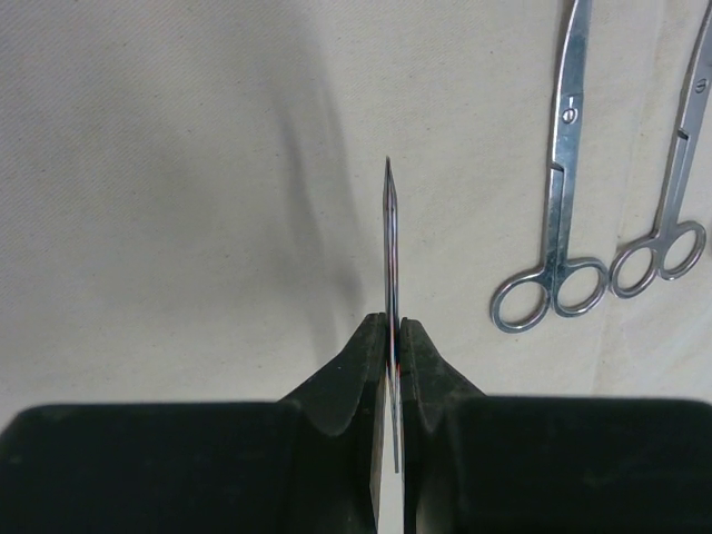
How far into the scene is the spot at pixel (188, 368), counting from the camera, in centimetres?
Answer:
about 16.4 cm
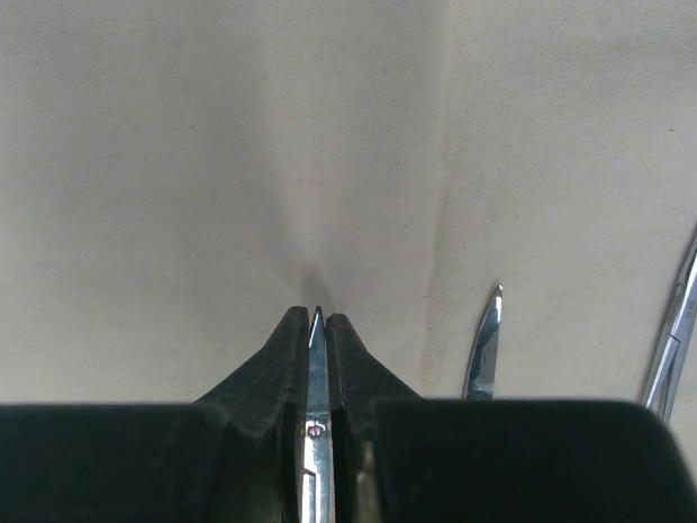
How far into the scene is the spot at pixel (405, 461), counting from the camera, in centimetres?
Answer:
about 3.2 cm
